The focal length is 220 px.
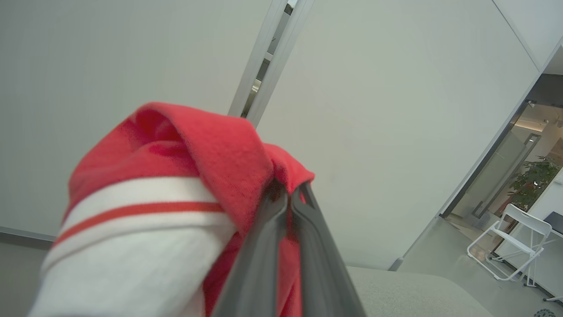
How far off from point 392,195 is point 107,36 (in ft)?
3.346

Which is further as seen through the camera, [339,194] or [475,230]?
[475,230]

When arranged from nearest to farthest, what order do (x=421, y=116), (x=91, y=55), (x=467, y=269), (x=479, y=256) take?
(x=91, y=55) → (x=421, y=116) → (x=467, y=269) → (x=479, y=256)

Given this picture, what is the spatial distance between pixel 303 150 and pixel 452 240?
3293 mm

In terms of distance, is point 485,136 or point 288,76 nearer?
point 288,76

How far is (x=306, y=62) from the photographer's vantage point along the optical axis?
57.9 centimetres

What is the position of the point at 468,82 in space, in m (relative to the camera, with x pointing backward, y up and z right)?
(-0.752, 0.269, 0.673)

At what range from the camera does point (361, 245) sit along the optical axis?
37.89 inches

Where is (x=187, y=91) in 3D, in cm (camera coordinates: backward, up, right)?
(-53.0, 16.4, -23.0)

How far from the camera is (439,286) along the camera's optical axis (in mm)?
664

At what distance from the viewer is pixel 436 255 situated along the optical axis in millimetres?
2163

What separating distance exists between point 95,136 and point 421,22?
93.4 cm

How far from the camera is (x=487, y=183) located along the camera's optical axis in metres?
3.529

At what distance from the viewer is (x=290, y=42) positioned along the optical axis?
1.791 feet

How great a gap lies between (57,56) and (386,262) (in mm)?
1405

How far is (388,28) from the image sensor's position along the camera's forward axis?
1.958 ft

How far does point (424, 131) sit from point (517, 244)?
2.718 metres

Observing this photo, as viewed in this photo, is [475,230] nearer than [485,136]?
No

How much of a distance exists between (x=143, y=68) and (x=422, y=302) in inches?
35.33

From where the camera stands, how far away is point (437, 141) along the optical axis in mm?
827

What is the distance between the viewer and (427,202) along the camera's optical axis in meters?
0.962

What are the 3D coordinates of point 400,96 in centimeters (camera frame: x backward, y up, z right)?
(-69.8, 20.0, 38.8)

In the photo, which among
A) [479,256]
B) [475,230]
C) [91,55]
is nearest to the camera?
[91,55]
